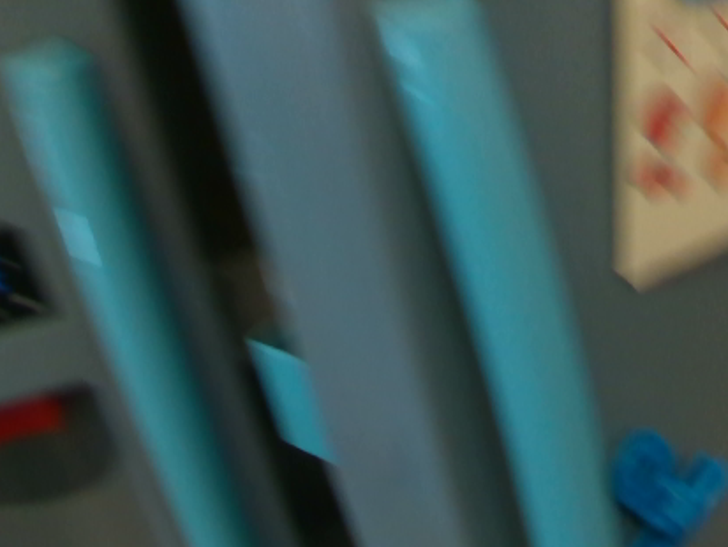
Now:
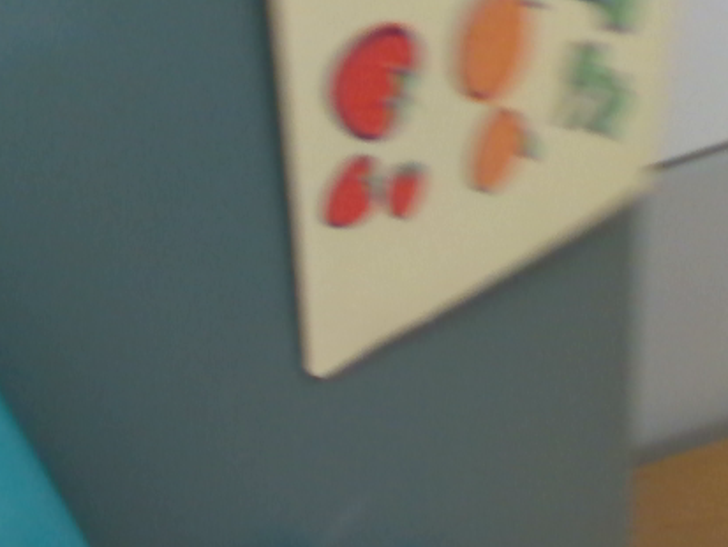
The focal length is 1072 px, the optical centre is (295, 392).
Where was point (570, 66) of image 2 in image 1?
out of view
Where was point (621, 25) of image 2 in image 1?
out of view
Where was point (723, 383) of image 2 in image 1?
out of view
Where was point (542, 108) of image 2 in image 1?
out of view
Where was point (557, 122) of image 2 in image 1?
out of view
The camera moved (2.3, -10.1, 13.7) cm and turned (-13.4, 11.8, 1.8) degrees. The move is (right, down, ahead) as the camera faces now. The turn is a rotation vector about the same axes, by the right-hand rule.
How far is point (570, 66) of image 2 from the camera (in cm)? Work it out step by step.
Same point in image 1: out of view, so can't triangulate
Depth by eye ≈ 16.5 cm
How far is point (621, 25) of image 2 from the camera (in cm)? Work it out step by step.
Same point in image 1: out of view, so can't triangulate
Depth by eye ≈ 17.0 cm
